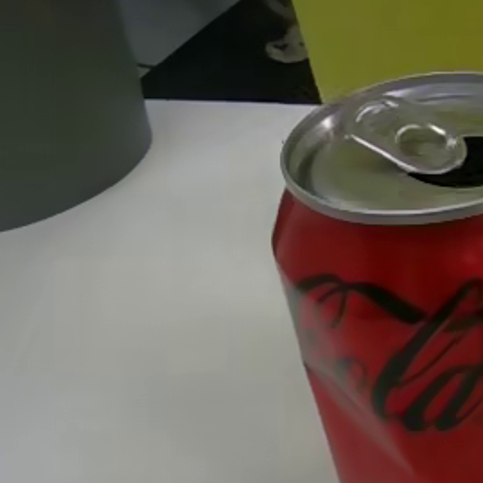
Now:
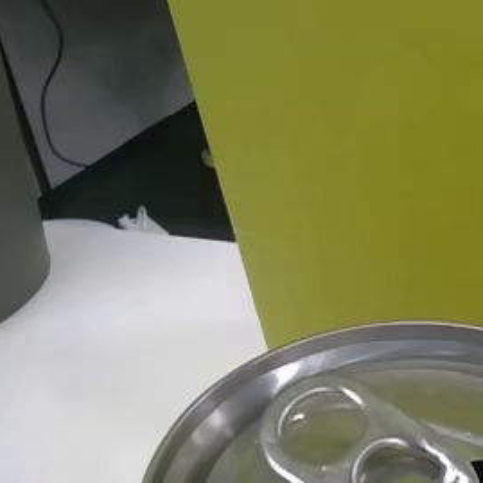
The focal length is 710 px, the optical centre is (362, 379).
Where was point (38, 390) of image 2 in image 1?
[157, 229]
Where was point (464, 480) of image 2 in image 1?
[457, 142]
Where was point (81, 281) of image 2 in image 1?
[179, 145]
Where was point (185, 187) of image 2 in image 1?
[251, 82]
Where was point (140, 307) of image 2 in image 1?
[232, 163]
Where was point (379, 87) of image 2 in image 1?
out of view
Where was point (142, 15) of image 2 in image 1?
out of view
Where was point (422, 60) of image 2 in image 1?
out of view
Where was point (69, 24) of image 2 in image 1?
out of view
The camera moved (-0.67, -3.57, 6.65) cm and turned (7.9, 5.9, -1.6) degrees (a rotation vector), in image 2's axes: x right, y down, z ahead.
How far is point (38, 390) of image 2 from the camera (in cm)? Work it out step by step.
Same point in image 1: (157, 229)
Lens distortion: small
Without the rotation = (157, 229) rotated by (-7.9, -5.9, 1.6) degrees = (83, 319)
Parallax in y = 319 - 390 = -71 px
Pixels from centre = 319 - 379 = -60 px
Depth = (focal length * move down - pixels from centre * move ahead) / parallax = (710 * (-3.57) - (-60) * 6.65) / (-71) = (-2534.7 - (-399)) / (-71) = -2135.7 / (-71) = 30.1 cm
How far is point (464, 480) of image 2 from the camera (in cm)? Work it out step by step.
Same point in image 1: (457, 142)
Lens distortion: small
Without the rotation = (457, 142) rotated by (-7.9, -5.9, 1.6) degrees = (386, 250)
Parallax in y = 250 - 480 = -230 px
Pixels from centre = 250 - 379 = -129 px
Depth = (focal length * move down - pixels from centre * move ahead) / parallax = (710 * (-3.57) - (-129) * 6.65) / (-230) = (-2534.7 - (-857.85)) / (-230) = -1676.85 / (-230) = 7.3 cm
